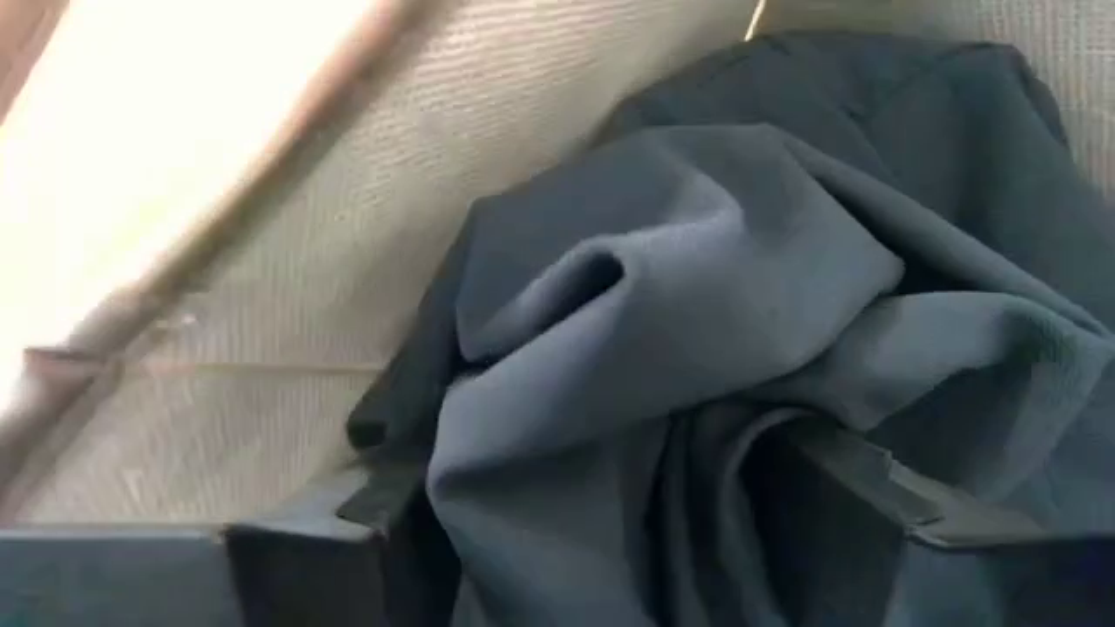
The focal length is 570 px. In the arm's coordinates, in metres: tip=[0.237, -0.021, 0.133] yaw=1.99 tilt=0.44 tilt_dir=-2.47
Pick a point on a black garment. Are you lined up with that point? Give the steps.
Black garment: at (575, 505)
Spot straight below the gripper: (613, 416)
Error right in the picture ≈ -0.004 m
Error up in the picture ≈ -0.010 m
Picture right, in the arm's axes = (cos(yaw), sin(yaw)) = (cos(1.99), sin(1.99)) = (-0.407, 0.913)
Picture up, in the arm's axes = (-sin(yaw), cos(yaw)) = (-0.913, -0.407)
Move = error right × picture right + error up × picture up = -0.004 × (-0.407, 0.913) + (-0.010) × (-0.913, -0.407) = (0.011, 0.000) m
Goal = tip + move = (0.237, -0.021) + (0.011, 0.000) = (0.248, -0.021) m
Length of the move = √(0.011² + 0.000²) = 0.011 m
Lined up (within 0.02 m)? 0.011 < 0.02, so yes
